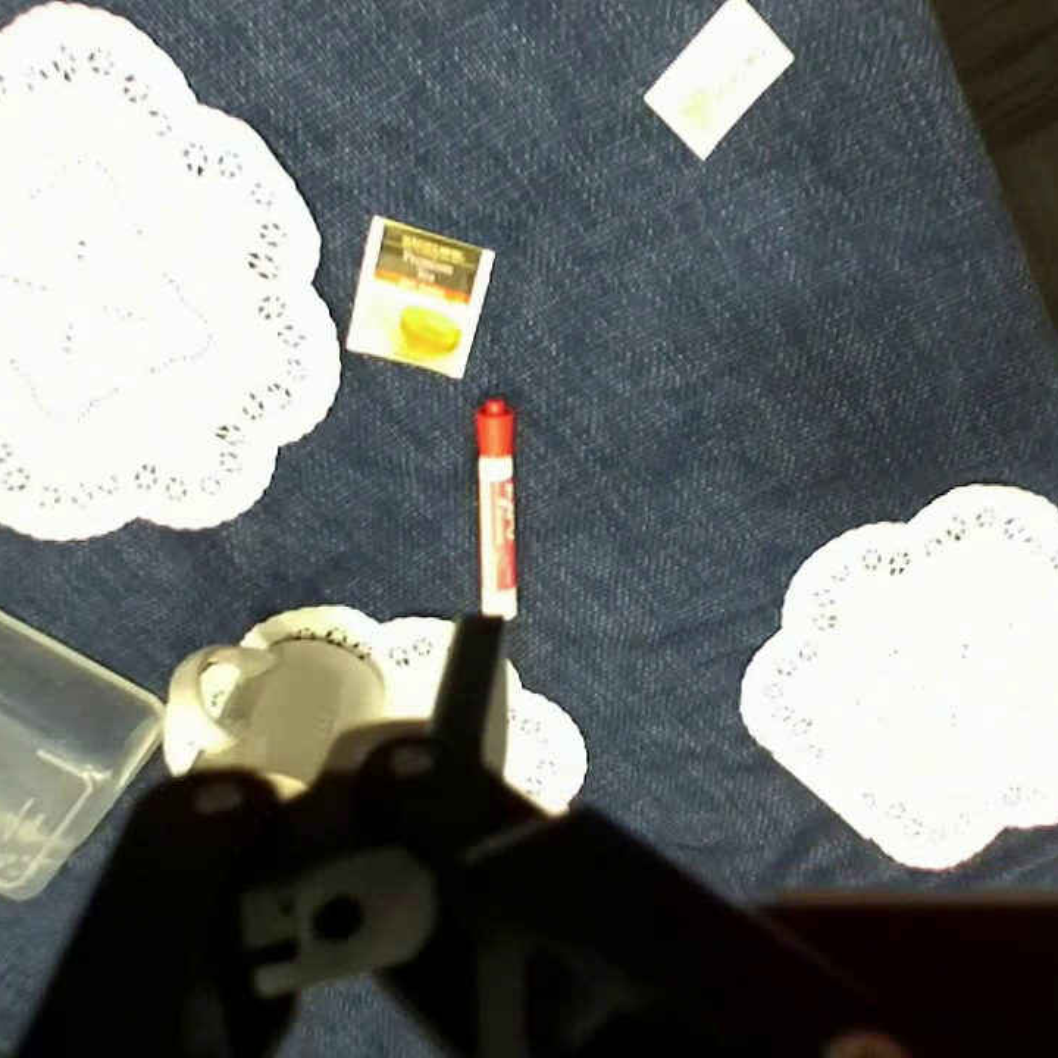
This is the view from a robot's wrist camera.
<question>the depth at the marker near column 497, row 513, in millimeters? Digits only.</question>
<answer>551</answer>
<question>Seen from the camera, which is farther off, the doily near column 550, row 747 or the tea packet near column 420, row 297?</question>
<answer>doily</answer>
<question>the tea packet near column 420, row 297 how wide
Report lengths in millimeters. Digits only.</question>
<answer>57</answer>
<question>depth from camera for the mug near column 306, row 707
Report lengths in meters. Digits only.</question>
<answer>0.528</answer>
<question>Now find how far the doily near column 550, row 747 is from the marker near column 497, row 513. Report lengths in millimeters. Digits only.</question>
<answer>160</answer>
